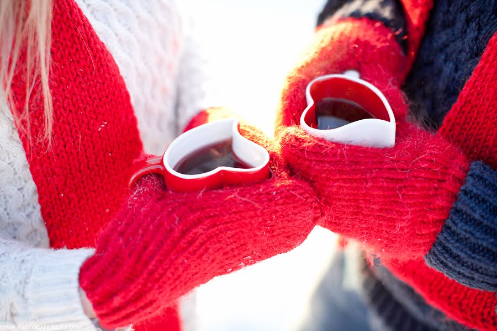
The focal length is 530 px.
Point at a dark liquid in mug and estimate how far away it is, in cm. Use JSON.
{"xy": [210, 159], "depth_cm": 49.0}
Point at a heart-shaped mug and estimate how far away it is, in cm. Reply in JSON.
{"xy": [200, 143], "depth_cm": 48.7}
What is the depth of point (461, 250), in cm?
44.2
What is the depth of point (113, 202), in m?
0.52
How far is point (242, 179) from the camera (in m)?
0.45
